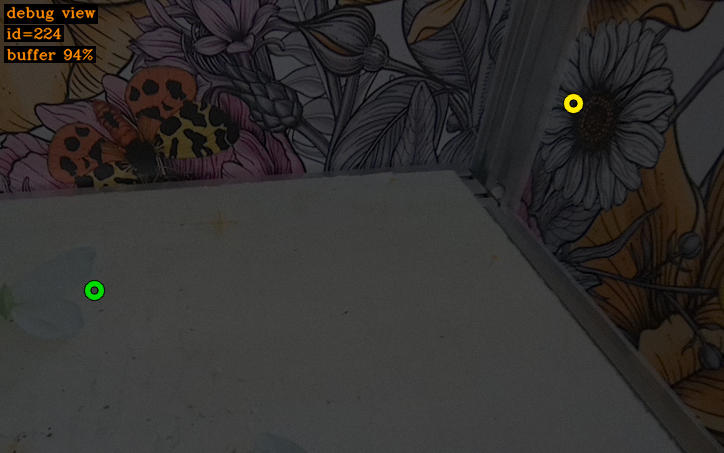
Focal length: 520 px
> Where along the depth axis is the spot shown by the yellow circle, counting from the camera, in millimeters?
449 mm
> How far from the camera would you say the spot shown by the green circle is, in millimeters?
296 mm
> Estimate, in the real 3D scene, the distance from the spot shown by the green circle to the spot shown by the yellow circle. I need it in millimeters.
373 mm
